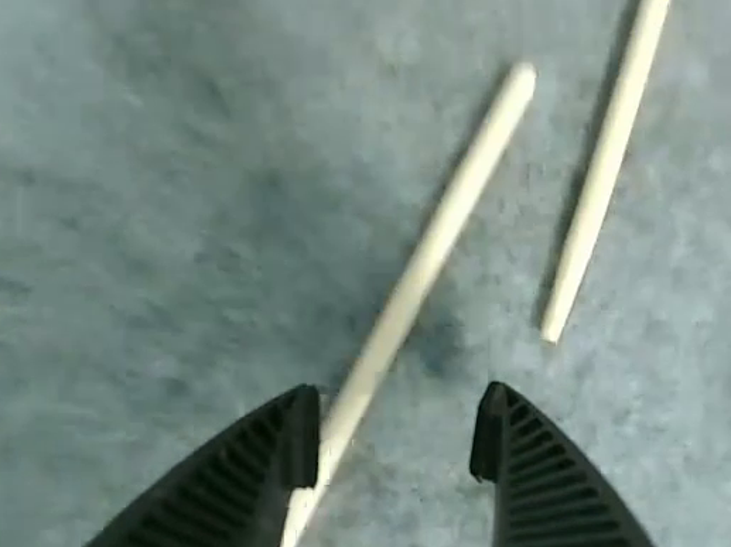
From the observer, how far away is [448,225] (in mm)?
137

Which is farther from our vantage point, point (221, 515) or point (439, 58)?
point (439, 58)

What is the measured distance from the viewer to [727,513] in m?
0.13

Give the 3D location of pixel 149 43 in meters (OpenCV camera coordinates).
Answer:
(-0.049, -0.052, 0.145)

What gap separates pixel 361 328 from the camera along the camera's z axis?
0.451ft

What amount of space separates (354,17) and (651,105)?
0.221ft

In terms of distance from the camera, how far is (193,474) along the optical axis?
0.10 meters

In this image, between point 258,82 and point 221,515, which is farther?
point 258,82

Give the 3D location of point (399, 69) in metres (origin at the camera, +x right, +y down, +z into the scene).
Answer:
(0.007, -0.045, 0.142)

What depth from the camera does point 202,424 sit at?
0.14 metres

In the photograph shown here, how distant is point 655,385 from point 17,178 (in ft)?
0.48

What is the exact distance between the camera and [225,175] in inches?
5.58

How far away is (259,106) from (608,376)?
0.313 feet

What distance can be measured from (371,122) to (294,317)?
0.05 m

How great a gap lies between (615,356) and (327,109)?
0.268 feet

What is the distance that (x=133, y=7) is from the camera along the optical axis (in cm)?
14.6

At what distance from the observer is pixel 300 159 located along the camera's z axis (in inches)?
5.55

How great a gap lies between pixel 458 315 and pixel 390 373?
0.02m

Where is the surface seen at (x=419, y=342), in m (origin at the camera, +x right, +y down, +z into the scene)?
(0.012, 0.015, 0.137)

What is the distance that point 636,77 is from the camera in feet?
0.45

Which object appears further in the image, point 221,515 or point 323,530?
point 323,530
